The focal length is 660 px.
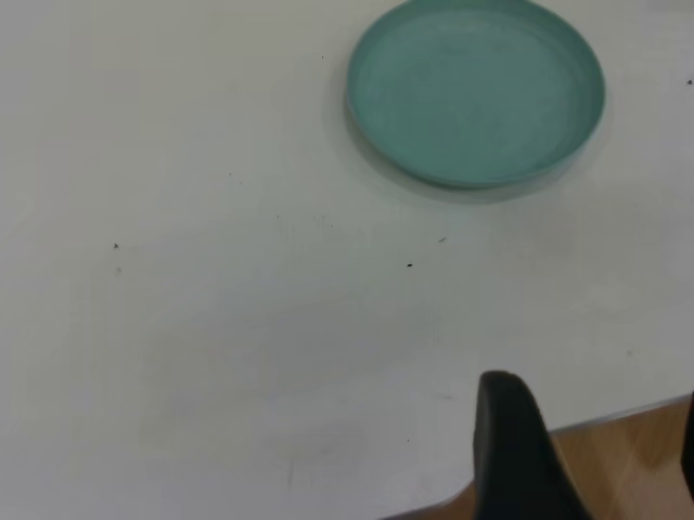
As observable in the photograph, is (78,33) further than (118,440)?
Yes

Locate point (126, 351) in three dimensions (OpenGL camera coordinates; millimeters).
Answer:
(-153, -56, -448)

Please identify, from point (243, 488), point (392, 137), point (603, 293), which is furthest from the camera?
point (392, 137)

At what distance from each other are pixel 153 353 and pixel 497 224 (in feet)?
0.843

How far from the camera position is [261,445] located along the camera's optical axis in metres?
0.418

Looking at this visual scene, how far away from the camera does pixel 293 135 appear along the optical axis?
52.4 centimetres

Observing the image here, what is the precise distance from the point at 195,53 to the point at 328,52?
11.2cm

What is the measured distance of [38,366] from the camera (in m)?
0.445

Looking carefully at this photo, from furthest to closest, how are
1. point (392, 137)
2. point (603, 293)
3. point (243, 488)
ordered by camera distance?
point (392, 137)
point (603, 293)
point (243, 488)

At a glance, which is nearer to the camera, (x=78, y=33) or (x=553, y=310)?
(x=553, y=310)

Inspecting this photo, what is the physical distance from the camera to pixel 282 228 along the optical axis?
0.487 meters

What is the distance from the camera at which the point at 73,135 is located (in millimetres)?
528

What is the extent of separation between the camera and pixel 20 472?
16.33 inches

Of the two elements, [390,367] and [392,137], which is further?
[392,137]

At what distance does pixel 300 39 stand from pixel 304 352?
0.282 m

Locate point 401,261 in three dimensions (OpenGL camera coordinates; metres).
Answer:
(0.034, 0.005, -0.472)

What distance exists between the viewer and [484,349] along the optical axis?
442 mm

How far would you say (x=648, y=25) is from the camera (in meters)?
0.565

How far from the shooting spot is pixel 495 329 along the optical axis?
1.469 ft

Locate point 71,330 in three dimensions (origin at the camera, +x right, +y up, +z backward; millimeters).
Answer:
(-193, -43, -455)

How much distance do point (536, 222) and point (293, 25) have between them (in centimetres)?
27.2

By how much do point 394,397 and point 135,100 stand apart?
0.321 metres

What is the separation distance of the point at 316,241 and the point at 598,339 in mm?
204
